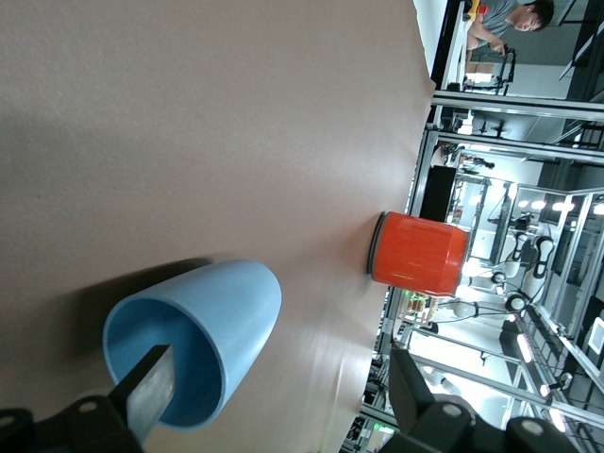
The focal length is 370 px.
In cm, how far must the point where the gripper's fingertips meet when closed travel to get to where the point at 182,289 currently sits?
7.1

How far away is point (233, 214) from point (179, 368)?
0.125 metres

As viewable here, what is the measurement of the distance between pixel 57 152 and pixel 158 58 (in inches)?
2.95

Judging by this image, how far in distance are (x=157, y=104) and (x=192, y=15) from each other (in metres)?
0.057

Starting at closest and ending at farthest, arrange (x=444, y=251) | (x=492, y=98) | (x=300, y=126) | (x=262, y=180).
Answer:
(x=262, y=180), (x=300, y=126), (x=444, y=251), (x=492, y=98)

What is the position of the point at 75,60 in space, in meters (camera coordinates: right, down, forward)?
(-0.098, -0.073, 0.155)

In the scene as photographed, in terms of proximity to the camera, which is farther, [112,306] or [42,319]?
[112,306]

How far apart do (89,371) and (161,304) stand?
0.051m

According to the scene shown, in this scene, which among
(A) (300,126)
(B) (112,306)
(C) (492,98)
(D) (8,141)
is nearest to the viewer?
(D) (8,141)

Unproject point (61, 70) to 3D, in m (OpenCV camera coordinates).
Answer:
(-0.101, -0.067, 0.151)

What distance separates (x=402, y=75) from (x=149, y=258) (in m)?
0.717

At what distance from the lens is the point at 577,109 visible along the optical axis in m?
1.046

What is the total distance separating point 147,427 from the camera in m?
0.129

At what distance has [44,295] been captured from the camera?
165 millimetres

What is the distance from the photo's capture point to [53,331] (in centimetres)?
17.3

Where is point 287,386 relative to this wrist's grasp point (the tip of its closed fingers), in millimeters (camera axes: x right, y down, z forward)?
(-15, 159, 353)

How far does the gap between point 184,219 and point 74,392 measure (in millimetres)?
114

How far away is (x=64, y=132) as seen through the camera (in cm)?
15.7

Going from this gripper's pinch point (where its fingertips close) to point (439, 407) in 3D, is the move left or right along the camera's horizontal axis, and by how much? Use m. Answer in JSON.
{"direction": "right", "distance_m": 0.050}

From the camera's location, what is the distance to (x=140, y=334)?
216 mm

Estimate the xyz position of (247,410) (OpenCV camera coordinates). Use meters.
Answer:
(-0.064, 0.201, 0.407)

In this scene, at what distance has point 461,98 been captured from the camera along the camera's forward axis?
3.903 ft

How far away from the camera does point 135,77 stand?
18.4 centimetres

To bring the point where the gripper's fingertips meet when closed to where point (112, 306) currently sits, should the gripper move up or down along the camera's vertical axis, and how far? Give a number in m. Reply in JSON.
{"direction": "up", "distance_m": 0.020}

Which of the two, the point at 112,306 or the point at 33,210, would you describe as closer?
the point at 33,210

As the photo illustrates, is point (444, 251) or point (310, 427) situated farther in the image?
point (444, 251)

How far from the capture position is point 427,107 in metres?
1.194
